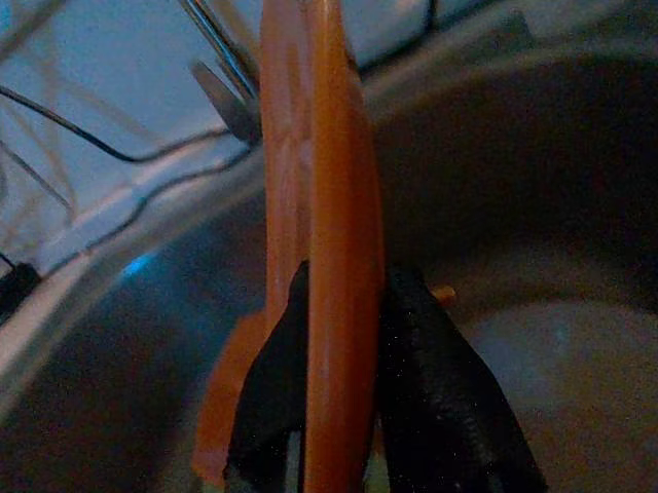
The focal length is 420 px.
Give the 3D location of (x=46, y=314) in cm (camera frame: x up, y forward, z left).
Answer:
(-7.4, 41.2, 28.8)

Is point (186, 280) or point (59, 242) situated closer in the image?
point (186, 280)

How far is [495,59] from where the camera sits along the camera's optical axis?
27.6 centimetres

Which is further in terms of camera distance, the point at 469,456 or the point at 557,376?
the point at 557,376

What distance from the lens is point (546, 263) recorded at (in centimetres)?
32.0

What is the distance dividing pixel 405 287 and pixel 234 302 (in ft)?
1.187

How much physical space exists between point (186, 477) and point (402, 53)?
0.431 m

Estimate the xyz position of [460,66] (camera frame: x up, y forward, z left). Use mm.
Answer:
(127, 296, -94)

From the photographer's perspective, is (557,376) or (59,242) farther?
(59,242)

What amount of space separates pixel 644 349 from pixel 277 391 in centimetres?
28.4

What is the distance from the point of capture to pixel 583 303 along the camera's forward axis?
0.957 ft

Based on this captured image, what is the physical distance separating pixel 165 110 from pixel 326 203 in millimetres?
399

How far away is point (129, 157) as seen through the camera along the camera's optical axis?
436 mm

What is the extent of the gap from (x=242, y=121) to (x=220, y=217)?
0.292 feet

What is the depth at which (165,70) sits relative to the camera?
37.9cm

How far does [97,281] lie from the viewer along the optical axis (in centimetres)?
40.5

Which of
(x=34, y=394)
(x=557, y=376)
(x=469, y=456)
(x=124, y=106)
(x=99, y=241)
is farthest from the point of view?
(x=99, y=241)

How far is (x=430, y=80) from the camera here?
0.306 meters

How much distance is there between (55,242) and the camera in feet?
1.679

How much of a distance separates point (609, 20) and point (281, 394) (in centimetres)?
28.1

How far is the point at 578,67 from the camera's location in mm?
230

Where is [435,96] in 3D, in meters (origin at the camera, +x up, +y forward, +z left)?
(0.104, 0.291, -0.075)

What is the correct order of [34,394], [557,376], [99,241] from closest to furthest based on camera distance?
1. [557,376]
2. [34,394]
3. [99,241]
